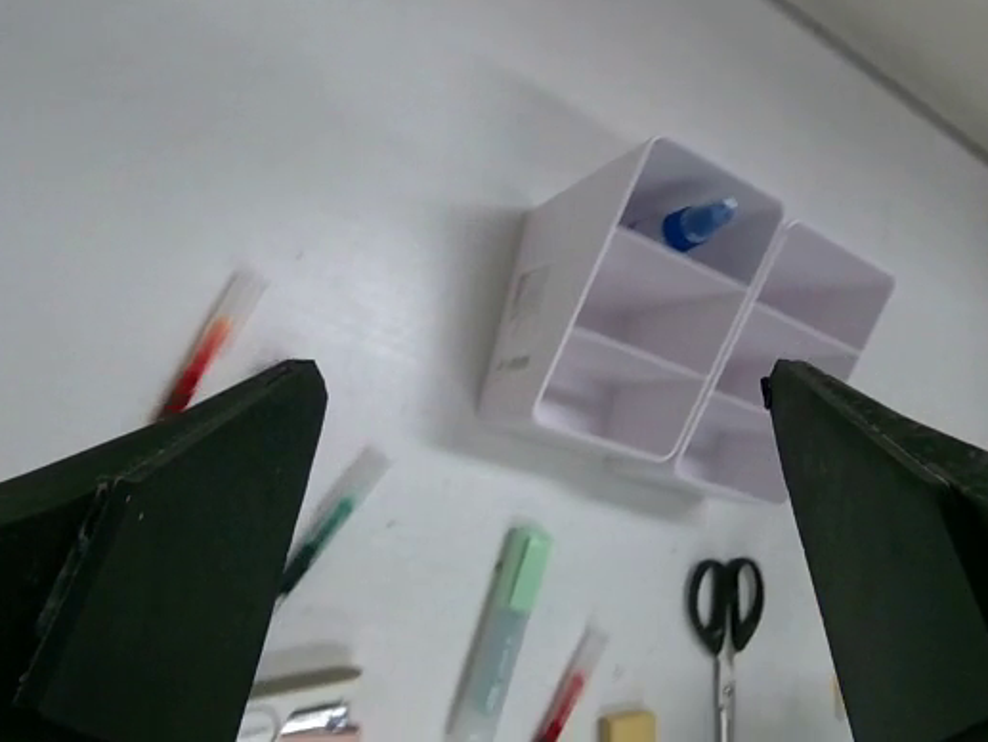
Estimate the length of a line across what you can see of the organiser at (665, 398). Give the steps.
Real size ≈ 16.6 cm
Edge pixels: (608, 456), (745, 182)
Size in the image = √((745 - 608)² + (456 - 182)²) = 306 px
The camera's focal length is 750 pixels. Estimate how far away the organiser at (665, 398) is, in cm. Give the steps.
Depth = focal length · real size / size in the image = 750 · 16.6 / 306 = 40.7 cm
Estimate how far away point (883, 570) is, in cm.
9.8
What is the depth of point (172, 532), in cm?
9.5
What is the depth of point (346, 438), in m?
0.397
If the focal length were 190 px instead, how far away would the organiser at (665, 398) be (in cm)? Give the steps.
Depth = focal length · real size / size in the image = 190 · 16.6 / 306 = 10.3 cm
